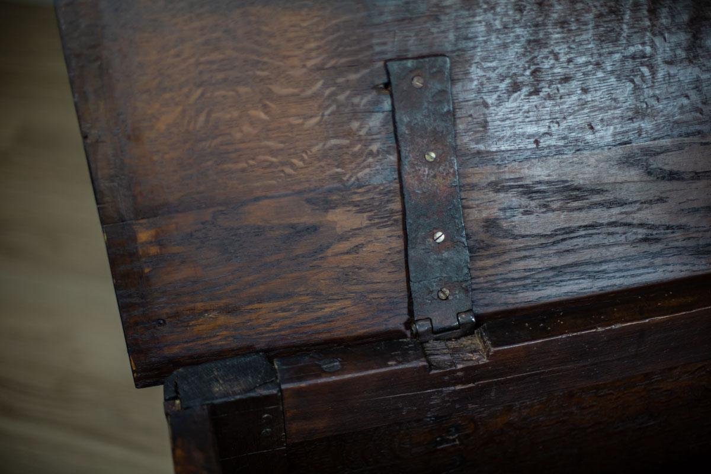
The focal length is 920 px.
<question>Planning a pinch grasp on the metal hinge plate: how wide is it? Tell me briefly.</question>
<answer>Approximately 1.2 inches.</answer>
<question>Guess the length of the metal hinge plate. Tell me briefly.</question>
<answer>Approximately 6.5 inches.</answer>
